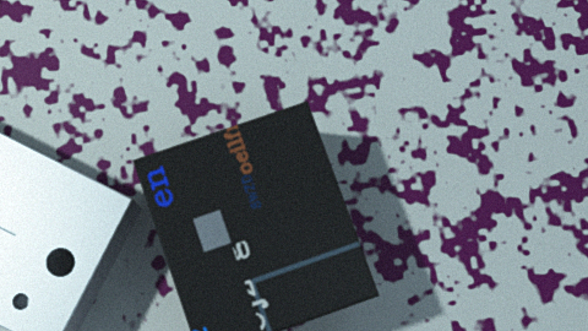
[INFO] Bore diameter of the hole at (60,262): 0.4 inches
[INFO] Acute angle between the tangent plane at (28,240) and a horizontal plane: 0 degrees
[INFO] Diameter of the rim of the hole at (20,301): 0.2 inches
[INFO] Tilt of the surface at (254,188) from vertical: 90 degrees
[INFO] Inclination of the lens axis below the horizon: 79 degrees
